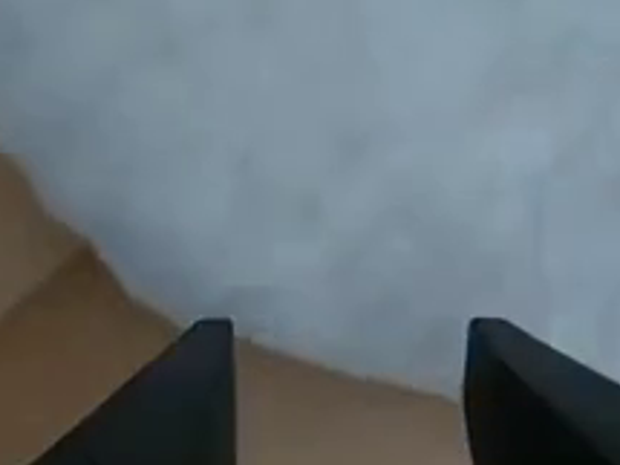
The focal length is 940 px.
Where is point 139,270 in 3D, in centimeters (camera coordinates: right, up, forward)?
(-3.6, -0.8, 19.4)

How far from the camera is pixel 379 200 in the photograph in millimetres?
200

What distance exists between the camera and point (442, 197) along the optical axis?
203mm

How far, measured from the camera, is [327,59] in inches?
7.95

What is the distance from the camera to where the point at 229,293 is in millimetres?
194

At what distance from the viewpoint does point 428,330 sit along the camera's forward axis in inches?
8.00

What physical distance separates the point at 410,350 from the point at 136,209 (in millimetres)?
66

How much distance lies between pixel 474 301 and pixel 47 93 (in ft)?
0.329

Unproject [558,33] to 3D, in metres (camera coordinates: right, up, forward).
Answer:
(0.057, 0.046, 0.215)

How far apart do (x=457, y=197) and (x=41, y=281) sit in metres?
0.090

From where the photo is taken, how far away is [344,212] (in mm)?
198

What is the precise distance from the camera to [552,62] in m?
0.214

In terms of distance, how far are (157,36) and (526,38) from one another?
0.275ft

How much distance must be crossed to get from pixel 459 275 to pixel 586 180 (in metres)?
0.038

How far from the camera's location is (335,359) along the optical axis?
20.2cm

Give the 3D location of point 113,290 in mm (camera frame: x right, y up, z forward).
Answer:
(-41, -12, 197)

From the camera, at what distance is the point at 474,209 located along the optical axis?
20.5 cm

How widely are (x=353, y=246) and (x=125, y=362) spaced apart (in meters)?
0.053
